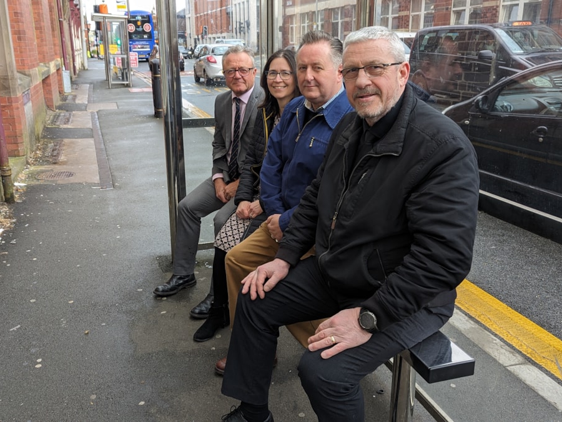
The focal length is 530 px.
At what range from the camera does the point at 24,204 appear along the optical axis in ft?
18.4

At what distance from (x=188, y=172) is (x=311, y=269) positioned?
2.26 m

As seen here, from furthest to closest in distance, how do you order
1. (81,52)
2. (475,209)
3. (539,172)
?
(81,52)
(539,172)
(475,209)

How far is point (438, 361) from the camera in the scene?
6.00 ft

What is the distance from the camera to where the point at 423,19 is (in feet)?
10.5

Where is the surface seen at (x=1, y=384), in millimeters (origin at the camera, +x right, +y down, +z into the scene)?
(-1435, 888, 2677)

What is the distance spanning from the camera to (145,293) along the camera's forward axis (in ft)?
12.2

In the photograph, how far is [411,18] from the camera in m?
3.21

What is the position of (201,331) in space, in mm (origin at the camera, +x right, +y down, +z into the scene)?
(-473, 714, 3130)

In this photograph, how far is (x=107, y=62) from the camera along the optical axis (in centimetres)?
2064

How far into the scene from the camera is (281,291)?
7.59 ft

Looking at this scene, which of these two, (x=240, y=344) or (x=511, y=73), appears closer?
(x=240, y=344)

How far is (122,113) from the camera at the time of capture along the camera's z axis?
13.1 metres

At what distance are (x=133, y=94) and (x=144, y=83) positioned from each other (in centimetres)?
474

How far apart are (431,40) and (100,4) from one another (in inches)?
776

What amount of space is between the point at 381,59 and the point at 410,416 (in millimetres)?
1437

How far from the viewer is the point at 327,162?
2360 mm

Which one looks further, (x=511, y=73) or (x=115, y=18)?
(x=115, y=18)

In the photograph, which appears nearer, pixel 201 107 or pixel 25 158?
pixel 201 107

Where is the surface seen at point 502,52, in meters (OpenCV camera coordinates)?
(1.39, -1.00, 3.38)

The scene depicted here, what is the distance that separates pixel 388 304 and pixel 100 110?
518 inches

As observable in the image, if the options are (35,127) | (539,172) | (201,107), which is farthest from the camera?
(35,127)

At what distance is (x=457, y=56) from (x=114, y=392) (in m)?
2.94
